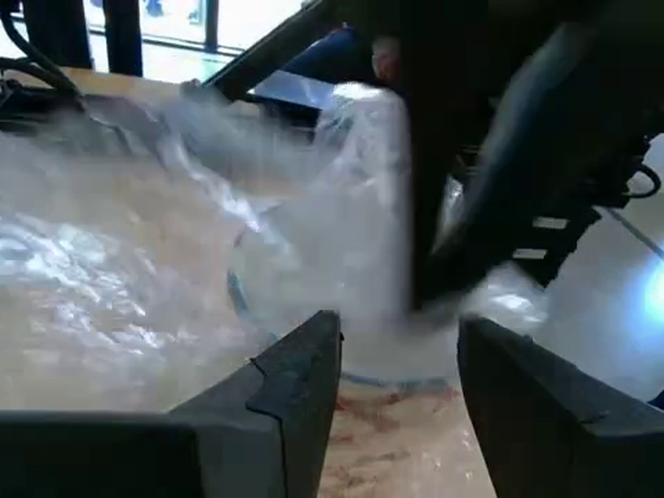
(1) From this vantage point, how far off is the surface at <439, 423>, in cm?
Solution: 20.7 centimeters
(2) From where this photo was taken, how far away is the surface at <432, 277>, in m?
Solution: 0.126 meters
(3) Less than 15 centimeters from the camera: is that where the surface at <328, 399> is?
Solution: Yes
